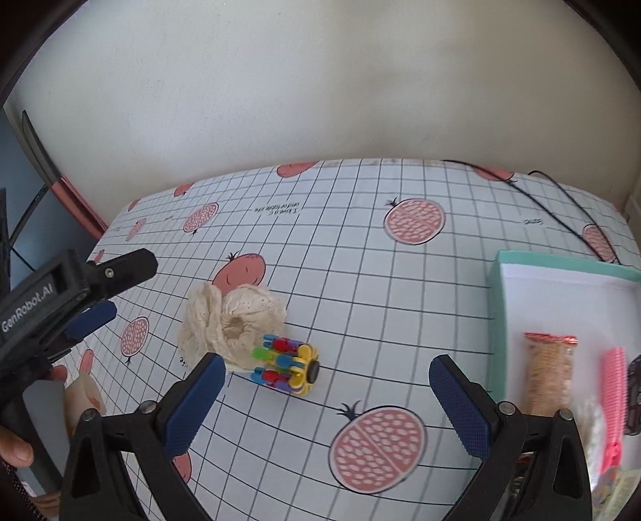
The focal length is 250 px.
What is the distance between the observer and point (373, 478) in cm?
12.8

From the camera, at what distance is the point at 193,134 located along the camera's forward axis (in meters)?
0.423

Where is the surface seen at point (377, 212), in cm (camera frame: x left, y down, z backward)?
(-5.8, -7.7, -25.8)

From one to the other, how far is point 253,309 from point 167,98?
0.533 m

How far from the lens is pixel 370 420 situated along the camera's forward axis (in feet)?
0.500

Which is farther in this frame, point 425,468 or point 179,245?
point 179,245

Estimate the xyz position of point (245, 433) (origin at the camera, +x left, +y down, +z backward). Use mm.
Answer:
(65, 123, -166)

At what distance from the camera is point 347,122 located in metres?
0.342

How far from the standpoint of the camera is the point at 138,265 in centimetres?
10.8

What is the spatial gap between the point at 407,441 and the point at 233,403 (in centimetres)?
14.2

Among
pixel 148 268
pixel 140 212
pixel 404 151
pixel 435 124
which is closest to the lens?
pixel 148 268

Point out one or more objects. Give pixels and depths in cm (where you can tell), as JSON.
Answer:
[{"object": "scrunchie", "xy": [228, 321], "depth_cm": 19.3}, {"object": "teal-rimmed tray", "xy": [499, 321], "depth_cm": 14.4}, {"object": "toy", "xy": [287, 363], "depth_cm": 15.2}, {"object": "black cable", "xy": [575, 203]}, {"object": "snack packet", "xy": [549, 371]}]

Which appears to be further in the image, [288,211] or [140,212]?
[140,212]

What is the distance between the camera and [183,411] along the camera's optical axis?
65 millimetres

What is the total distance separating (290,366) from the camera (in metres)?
0.151

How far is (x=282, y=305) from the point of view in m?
0.204

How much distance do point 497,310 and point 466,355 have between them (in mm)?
41

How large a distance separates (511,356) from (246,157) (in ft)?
1.783
